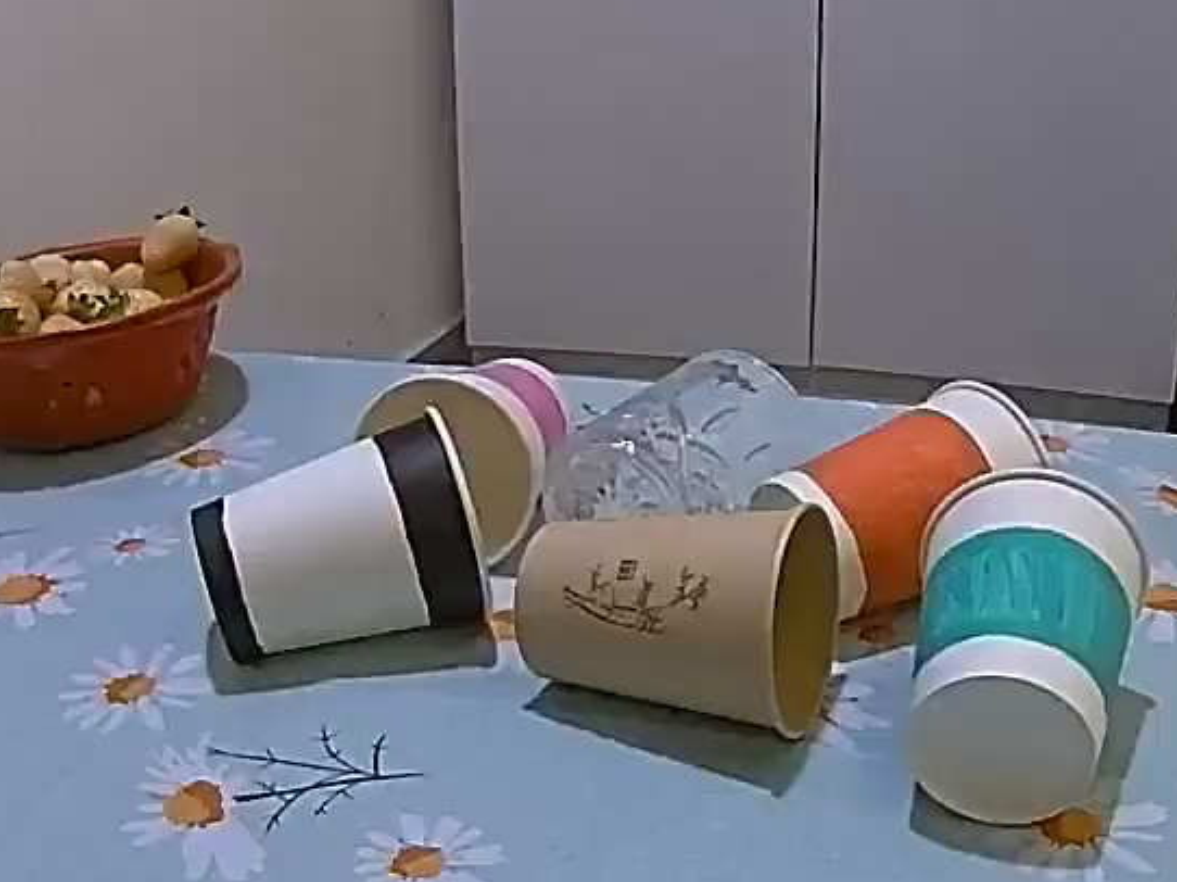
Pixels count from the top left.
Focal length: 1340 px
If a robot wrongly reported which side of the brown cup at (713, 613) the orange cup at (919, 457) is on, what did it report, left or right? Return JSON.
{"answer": "left"}
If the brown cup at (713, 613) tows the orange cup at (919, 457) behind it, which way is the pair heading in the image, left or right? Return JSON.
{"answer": "left"}
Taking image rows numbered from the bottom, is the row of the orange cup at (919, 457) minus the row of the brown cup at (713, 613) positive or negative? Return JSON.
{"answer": "positive"}
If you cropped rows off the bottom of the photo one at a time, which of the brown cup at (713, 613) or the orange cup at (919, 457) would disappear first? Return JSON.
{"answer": "the brown cup"}
